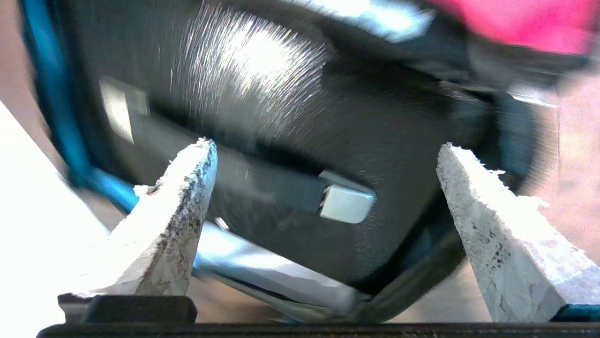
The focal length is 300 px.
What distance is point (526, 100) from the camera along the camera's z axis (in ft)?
0.831

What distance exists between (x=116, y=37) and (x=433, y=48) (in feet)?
1.130

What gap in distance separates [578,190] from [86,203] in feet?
2.396

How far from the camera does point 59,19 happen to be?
365mm

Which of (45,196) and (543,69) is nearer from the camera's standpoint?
(543,69)

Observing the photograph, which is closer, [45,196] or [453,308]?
[453,308]

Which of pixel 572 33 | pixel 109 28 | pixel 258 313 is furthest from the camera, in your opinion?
pixel 258 313

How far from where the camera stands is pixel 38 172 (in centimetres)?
57.5

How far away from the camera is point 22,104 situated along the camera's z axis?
487mm

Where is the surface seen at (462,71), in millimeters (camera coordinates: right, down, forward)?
(134, -83, 253)

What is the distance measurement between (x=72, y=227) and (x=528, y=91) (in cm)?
80.0

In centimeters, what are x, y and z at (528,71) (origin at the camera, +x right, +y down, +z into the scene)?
(18.2, -8.0, 24.2)

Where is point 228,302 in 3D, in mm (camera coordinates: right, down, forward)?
(-144, 255, 590)

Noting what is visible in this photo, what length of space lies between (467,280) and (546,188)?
0.152 metres

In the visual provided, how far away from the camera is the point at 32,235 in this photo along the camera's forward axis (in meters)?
0.712

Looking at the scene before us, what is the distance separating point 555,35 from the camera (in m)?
0.227

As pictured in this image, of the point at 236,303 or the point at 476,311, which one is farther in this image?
the point at 236,303

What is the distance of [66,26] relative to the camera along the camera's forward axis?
36.7 centimetres

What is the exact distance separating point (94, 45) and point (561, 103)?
49.3 cm

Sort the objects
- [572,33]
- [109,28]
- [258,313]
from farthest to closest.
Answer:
[258,313] → [109,28] → [572,33]

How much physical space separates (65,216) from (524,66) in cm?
79.1

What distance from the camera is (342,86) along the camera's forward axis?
283 millimetres

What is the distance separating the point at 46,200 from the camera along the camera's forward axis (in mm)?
618
